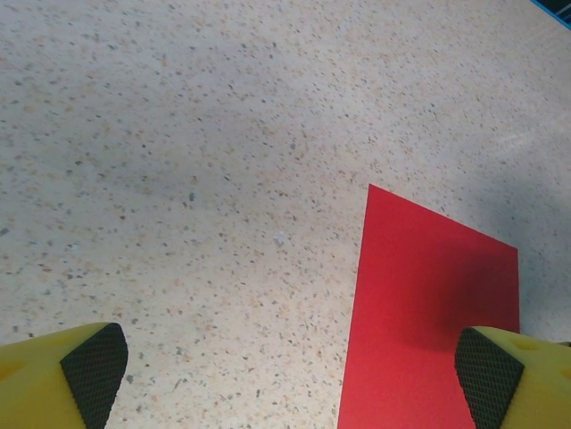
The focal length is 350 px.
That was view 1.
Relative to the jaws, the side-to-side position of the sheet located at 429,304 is 4 inches right.
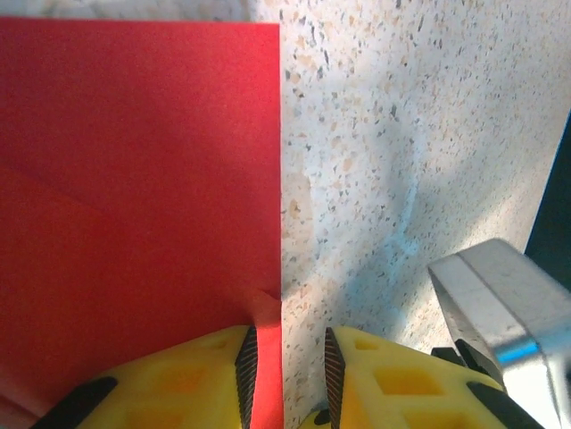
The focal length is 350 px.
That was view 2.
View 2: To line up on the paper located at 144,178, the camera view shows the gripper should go up.
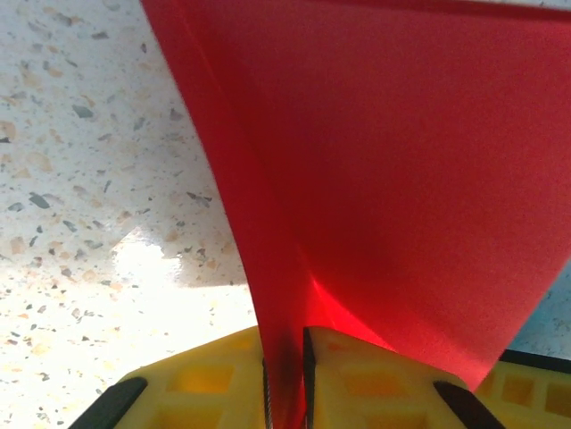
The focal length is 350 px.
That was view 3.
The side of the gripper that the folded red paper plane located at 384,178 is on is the right.
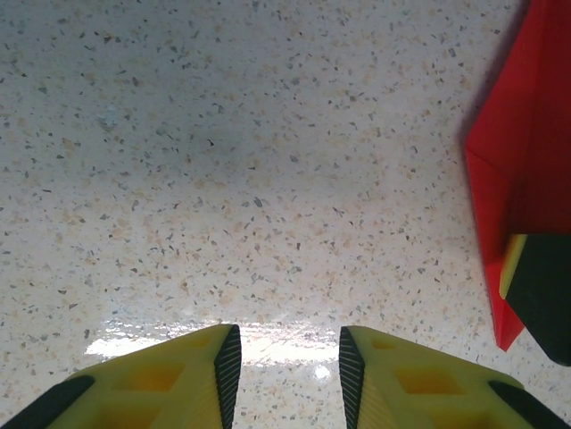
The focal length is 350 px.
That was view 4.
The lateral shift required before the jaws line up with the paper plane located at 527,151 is 5 inches right.
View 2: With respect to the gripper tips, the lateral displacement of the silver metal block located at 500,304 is 2 inches right.
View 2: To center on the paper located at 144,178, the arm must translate left.
